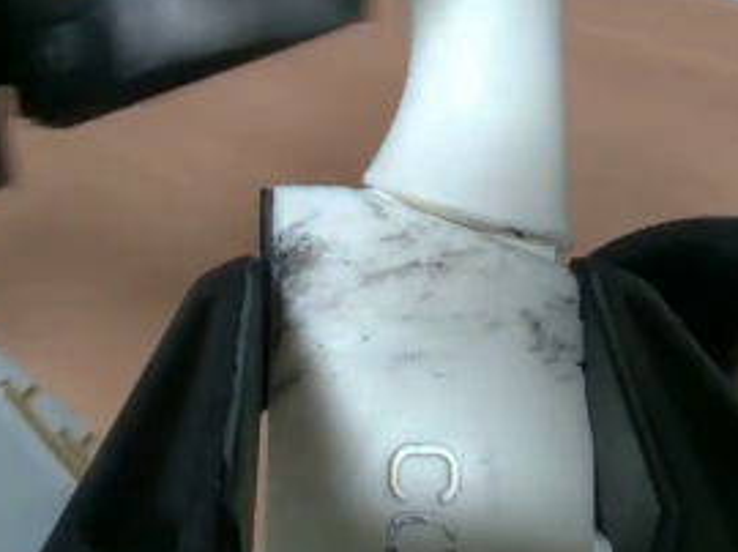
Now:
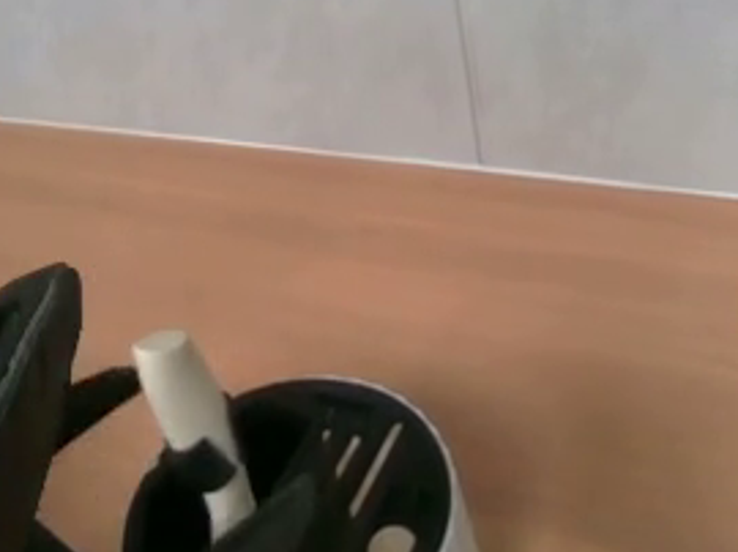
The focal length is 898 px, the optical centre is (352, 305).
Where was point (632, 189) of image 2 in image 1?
out of view
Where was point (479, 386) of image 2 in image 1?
out of view
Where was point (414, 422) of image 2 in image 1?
out of view
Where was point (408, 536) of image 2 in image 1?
out of view
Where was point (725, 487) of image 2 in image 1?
out of view
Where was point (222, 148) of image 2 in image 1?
out of view
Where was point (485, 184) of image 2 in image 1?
out of view
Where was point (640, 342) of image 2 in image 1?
out of view
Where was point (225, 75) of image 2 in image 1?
out of view
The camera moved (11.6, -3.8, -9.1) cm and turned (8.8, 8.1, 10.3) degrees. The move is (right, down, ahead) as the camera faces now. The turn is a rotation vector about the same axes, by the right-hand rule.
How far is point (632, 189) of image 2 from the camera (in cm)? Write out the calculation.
Same point in image 1: out of view, so can't triangulate
Depth ~ 79.1 cm
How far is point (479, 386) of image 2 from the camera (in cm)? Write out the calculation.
Same point in image 1: out of view, so can't triangulate
Depth ~ 66.5 cm
